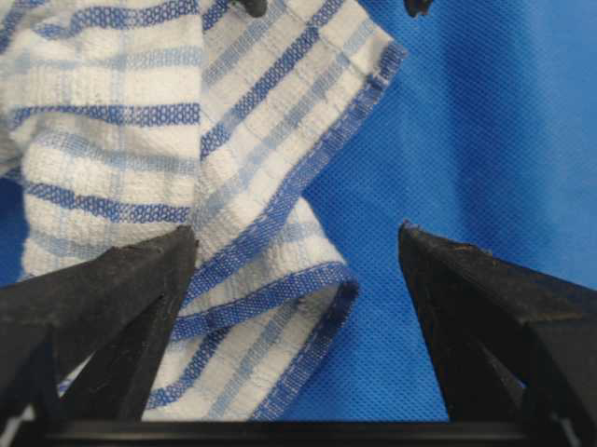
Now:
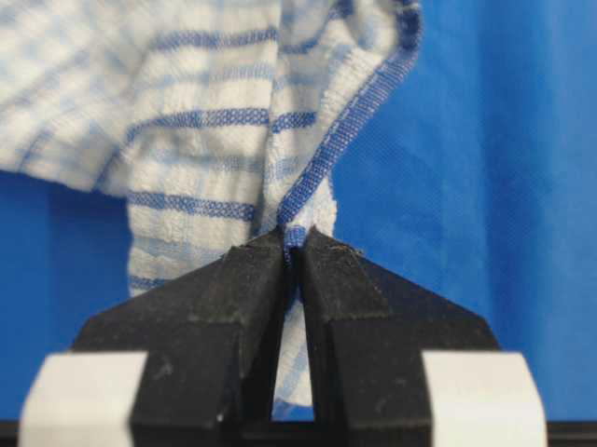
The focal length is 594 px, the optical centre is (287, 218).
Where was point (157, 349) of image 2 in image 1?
on the gripper
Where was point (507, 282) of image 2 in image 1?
hidden
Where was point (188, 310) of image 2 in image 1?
on the gripper
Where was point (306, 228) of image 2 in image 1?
moved
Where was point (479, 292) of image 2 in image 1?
hidden
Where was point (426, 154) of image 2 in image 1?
[394, 177]
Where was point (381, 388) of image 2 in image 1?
on the gripper
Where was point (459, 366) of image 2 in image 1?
moved
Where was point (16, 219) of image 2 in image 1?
out of view
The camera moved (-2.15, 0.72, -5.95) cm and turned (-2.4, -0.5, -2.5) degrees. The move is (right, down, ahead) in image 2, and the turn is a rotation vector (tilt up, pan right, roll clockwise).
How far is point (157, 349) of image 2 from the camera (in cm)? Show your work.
In image 1: it moves with the camera, so can't triangulate
Depth by eye ≈ 8.5 cm
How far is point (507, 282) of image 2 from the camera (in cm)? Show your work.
In image 1: hidden, so can't triangulate
Depth by eye ≈ 23.5 cm
